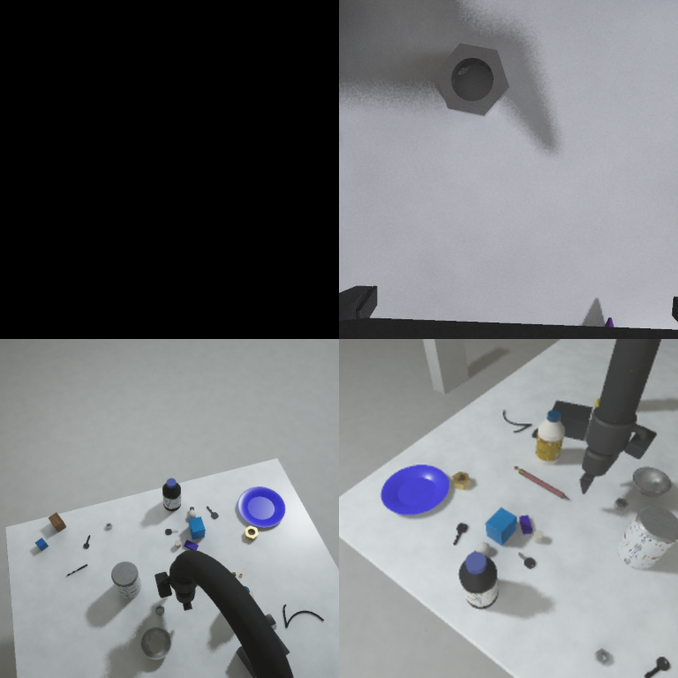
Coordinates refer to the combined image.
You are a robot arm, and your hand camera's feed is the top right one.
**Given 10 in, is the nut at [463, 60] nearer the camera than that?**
yes

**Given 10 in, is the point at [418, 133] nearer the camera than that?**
yes

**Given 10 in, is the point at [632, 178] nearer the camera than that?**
yes

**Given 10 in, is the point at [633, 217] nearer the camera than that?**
yes

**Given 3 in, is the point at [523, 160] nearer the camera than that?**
no

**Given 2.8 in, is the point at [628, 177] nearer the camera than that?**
no

